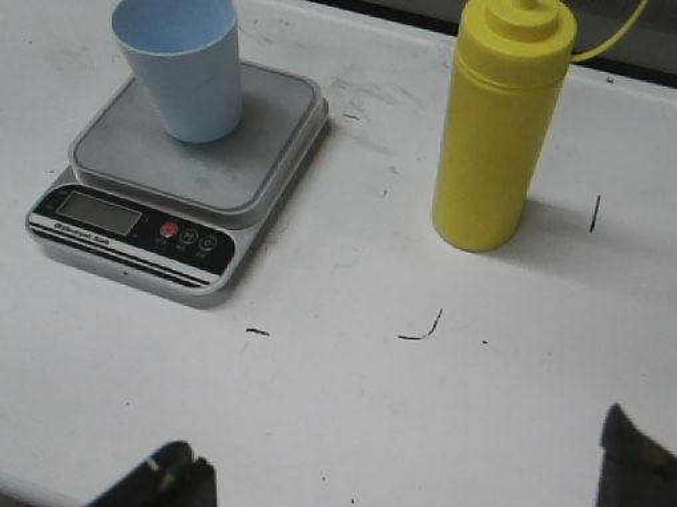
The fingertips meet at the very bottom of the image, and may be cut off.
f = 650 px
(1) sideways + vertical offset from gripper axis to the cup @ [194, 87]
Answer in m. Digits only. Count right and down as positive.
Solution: [-0.127, -0.053]
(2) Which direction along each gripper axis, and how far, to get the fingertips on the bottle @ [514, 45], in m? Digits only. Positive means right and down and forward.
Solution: [0.058, -0.076, 0.259]
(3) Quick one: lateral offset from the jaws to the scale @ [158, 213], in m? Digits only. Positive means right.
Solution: -0.162
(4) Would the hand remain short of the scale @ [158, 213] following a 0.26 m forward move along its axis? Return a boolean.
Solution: true
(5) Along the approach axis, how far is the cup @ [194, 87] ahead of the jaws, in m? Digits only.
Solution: 0.332
